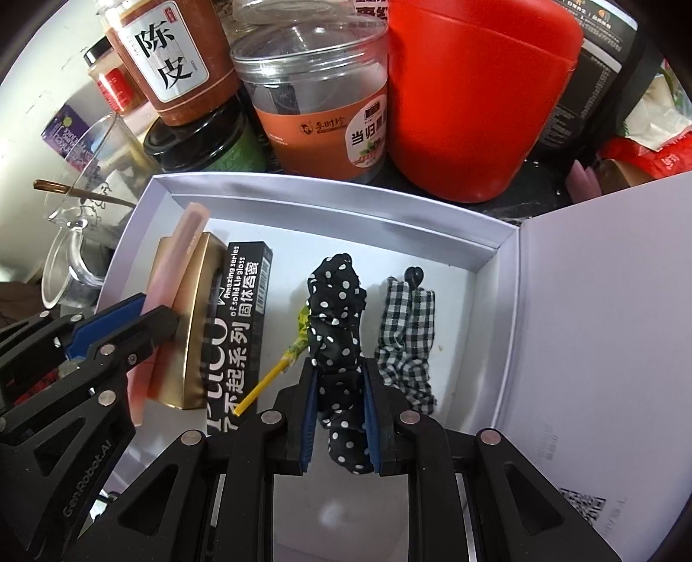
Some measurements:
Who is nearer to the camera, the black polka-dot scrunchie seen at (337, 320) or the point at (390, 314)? the black polka-dot scrunchie seen at (337, 320)
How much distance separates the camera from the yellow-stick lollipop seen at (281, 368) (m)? about 0.127 m
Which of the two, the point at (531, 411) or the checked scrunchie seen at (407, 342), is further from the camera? the checked scrunchie seen at (407, 342)
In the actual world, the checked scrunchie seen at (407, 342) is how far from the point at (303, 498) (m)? about 0.115 m
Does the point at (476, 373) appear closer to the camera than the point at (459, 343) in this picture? yes
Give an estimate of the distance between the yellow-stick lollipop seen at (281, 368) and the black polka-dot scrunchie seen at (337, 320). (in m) about 0.045 m
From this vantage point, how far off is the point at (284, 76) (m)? about 0.091 m
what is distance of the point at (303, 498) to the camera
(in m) about 0.127 m
